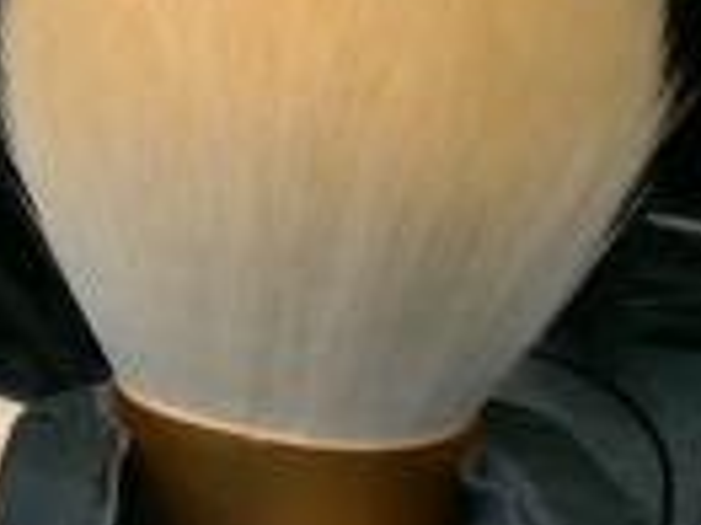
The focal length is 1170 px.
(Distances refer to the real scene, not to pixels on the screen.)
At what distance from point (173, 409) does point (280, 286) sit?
0.01 m

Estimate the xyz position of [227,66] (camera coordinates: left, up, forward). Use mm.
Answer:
(8, 12, 71)

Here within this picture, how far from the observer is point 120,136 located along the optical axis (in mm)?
75

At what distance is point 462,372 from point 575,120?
0.02 m

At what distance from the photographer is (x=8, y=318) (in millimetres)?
1433

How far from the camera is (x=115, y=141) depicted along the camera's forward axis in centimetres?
7.5

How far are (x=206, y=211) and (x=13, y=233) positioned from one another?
56.18 inches

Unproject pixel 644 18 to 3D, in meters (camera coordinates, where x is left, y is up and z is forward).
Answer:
(-0.018, 0.015, 0.081)

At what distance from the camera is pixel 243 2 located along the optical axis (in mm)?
70

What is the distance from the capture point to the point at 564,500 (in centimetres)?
8.3

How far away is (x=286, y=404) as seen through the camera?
8.2 cm

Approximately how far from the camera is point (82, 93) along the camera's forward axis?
7.5 centimetres

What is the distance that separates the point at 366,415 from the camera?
0.273ft

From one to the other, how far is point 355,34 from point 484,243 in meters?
0.02

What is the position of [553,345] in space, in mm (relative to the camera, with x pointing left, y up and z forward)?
(-273, -119, 1673)

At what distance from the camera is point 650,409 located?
62.31 inches
